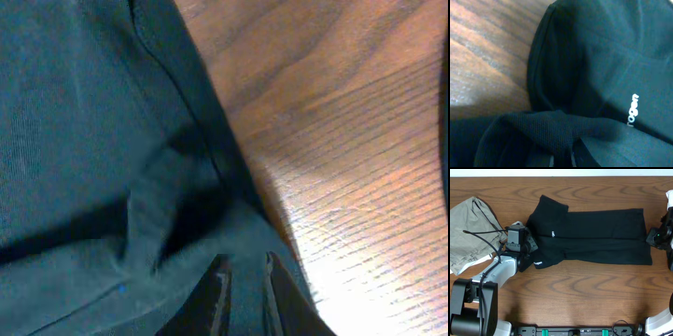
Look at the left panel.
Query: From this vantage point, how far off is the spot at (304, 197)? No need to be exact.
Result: 14 centimeters.
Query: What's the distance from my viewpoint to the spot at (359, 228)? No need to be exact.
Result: 14 centimeters.
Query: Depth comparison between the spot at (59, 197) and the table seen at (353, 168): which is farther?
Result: The spot at (59, 197).
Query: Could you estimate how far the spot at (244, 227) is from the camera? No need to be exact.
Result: 15 centimeters.
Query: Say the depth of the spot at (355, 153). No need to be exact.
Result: 14 centimeters.
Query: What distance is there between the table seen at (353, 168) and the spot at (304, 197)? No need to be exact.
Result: 3 centimeters.
